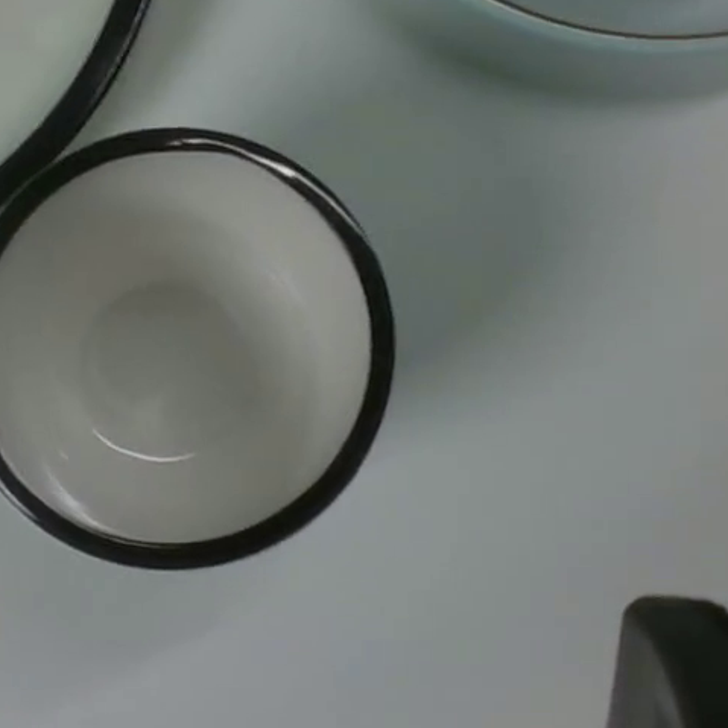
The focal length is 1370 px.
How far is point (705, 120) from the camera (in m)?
0.32
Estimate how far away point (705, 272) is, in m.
0.32
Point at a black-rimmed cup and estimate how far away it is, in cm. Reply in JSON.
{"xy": [172, 318], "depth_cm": 30.4}
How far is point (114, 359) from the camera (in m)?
0.30
